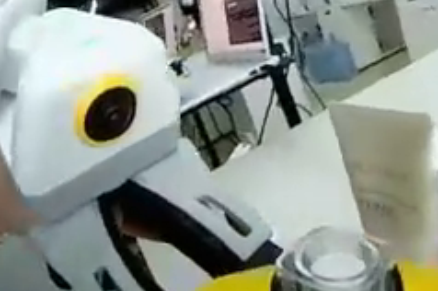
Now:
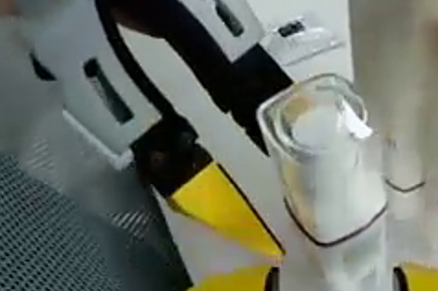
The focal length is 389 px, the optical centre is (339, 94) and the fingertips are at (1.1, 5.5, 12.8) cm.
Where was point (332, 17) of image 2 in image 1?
[341, 217]
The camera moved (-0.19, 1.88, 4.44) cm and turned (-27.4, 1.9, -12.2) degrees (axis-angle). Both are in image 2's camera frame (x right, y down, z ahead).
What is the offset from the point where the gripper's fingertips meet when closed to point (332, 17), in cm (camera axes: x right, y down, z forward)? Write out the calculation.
In image 1: (341, 217)
Lens distortion: too large to triangulate
Depth by eye ≈ 36.0 cm
Right of the camera = (x − centre x) × depth / focal length = (332 − 339) × 36.0 / 389 = -0.6 cm
Down from the camera = (y − centre y) × depth / focal length = (17 − 94) × 36.0 / 389 = -7.1 cm
Offset = (right, down, depth) − fingertips = (-0.6, -7.1, 36.0) − (1.1, 5.5, 12.8) = (-1.7, -12.6, 23.2) cm
Between the fingers? no
